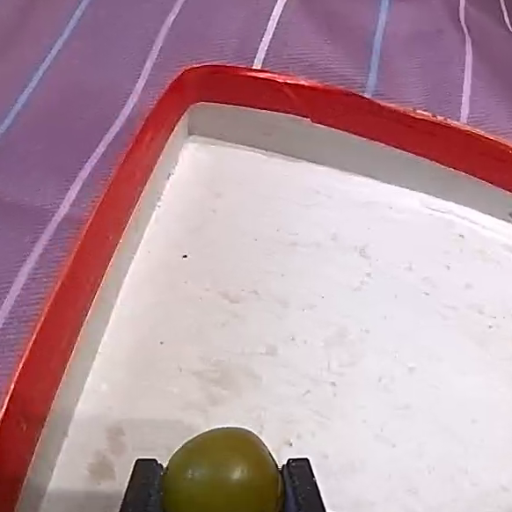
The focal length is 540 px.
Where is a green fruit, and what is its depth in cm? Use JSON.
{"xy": [223, 486], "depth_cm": 10.8}
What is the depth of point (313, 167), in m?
0.180
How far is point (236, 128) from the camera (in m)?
0.176
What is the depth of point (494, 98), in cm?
19.4
